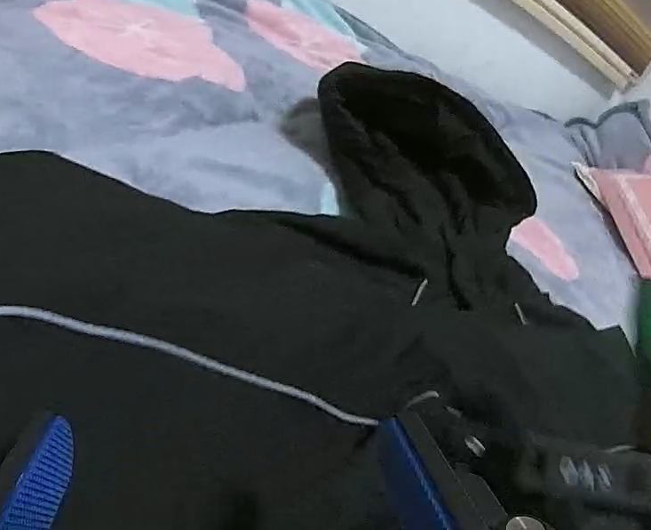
The distance between the camera and point (55, 345) comes out to 0.190 metres.
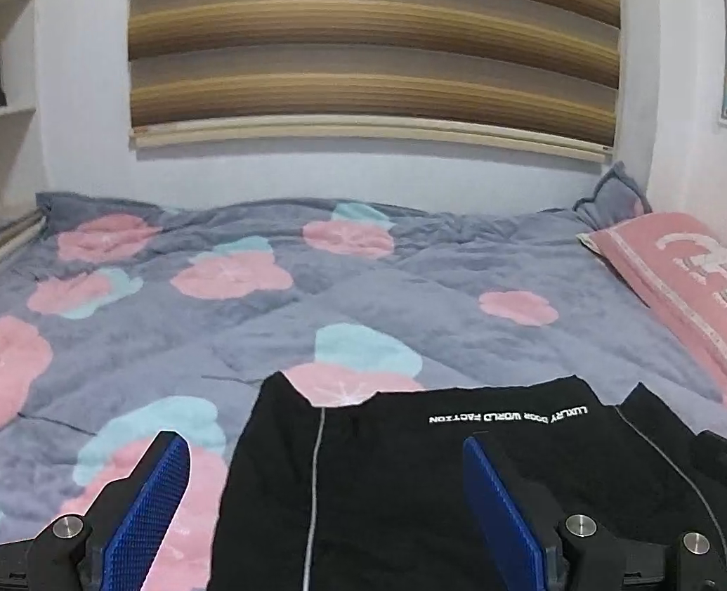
The distance between the camera and point (634, 151) comes out to 1.059 metres.
